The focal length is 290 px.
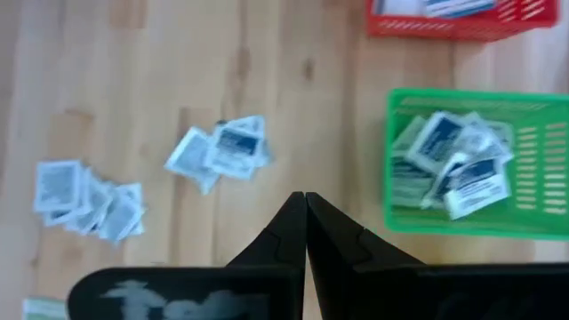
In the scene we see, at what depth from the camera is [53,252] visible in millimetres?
288

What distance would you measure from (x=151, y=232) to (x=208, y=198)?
0.216 ft

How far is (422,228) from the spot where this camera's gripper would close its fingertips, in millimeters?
152

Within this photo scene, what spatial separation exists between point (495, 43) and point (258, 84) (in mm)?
237

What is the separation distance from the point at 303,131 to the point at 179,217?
0.489 ft

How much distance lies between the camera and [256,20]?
294 mm

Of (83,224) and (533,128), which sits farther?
(83,224)

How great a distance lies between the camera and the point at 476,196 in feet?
0.778

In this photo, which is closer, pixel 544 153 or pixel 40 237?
pixel 544 153

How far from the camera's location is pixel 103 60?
0.976 ft

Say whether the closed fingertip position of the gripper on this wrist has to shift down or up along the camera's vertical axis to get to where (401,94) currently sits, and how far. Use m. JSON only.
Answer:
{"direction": "up", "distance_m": 0.070}

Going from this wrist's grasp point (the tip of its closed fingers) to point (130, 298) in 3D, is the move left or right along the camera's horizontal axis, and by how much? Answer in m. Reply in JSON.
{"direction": "left", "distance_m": 0.030}

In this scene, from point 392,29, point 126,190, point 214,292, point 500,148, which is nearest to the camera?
point 214,292

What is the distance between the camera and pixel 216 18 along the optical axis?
0.970ft

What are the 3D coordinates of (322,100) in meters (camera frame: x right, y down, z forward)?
(0.039, -0.058, 0.287)

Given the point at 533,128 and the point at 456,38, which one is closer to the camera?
the point at 533,128

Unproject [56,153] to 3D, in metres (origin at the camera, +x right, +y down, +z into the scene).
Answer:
(-0.231, -0.006, 0.294)

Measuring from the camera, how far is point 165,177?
0.947 feet

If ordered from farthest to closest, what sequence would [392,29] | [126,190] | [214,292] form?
[126,190]
[392,29]
[214,292]

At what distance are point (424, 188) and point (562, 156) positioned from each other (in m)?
0.111

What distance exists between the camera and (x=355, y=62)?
11.34 inches

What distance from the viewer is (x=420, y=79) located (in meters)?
0.284

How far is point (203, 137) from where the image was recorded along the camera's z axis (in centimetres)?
28.6

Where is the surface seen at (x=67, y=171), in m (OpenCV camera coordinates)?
(-0.216, 0.012, 0.289)

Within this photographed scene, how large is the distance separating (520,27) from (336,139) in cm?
17.2

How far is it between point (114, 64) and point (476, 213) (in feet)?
1.257

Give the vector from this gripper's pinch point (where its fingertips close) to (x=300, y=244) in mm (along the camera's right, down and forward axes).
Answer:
(-6, 1, -42)
